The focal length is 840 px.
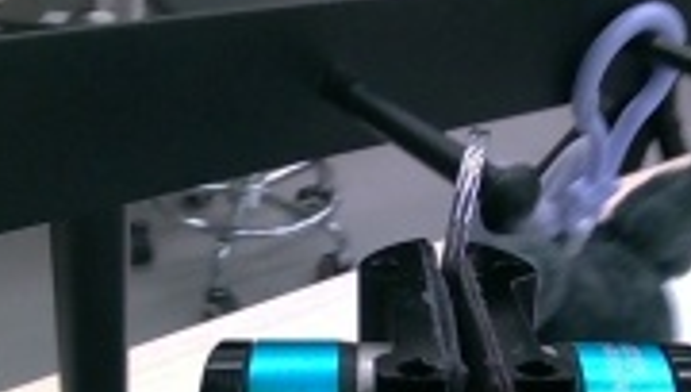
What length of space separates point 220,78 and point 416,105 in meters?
0.036

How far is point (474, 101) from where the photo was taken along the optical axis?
0.145m

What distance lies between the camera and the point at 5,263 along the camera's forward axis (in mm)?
1357

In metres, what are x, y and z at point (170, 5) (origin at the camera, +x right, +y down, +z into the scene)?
(-0.227, -0.245, 1.119)

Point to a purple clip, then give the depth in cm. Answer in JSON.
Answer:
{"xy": [608, 86], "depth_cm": 16.3}

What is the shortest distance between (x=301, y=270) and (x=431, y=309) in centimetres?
135.4

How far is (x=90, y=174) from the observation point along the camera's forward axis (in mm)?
110

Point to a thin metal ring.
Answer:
[470,194]

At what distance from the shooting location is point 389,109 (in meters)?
0.117

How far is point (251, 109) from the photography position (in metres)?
0.120

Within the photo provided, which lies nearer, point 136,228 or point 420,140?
point 420,140

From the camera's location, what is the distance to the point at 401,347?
0.085 m

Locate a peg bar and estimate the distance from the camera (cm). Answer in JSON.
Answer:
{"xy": [124, 105], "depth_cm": 10.8}

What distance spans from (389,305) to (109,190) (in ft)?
0.139

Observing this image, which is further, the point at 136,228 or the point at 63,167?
the point at 136,228

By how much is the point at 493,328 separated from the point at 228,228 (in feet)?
4.459

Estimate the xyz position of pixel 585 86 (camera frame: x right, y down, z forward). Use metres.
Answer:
(0.044, -0.020, 0.156)

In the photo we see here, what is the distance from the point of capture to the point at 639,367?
8.3cm

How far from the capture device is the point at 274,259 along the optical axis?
1455mm
